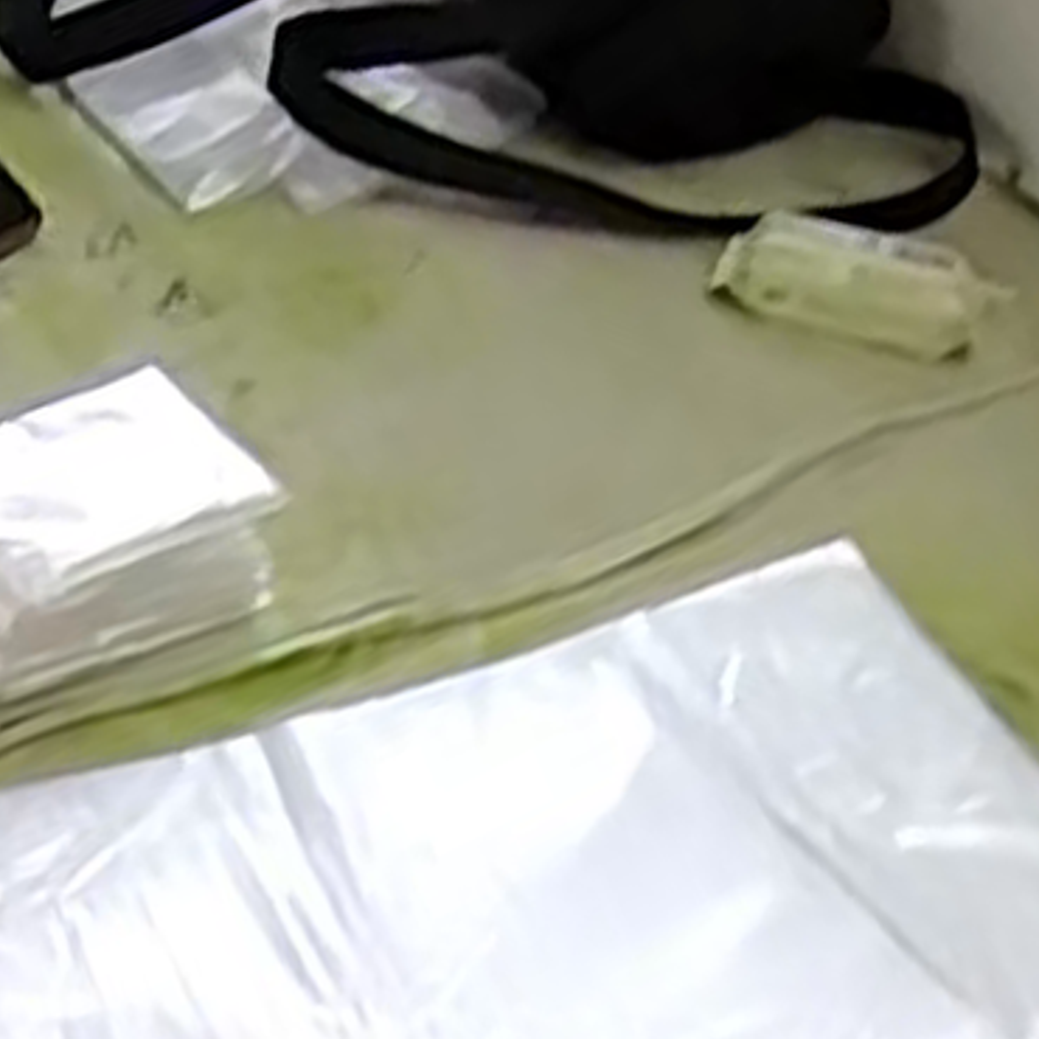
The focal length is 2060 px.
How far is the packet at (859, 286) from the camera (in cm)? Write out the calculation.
Opposite edges: (724, 247), (984, 315)
Physical span ≈ 9.7 cm
Span in pixels = √((984 - 724)² + (315 - 247)²) = 269 px
Distance from the camera = focal length · physical span / span in pixels = 2060 · 9.7 / 269 = 74.3 cm
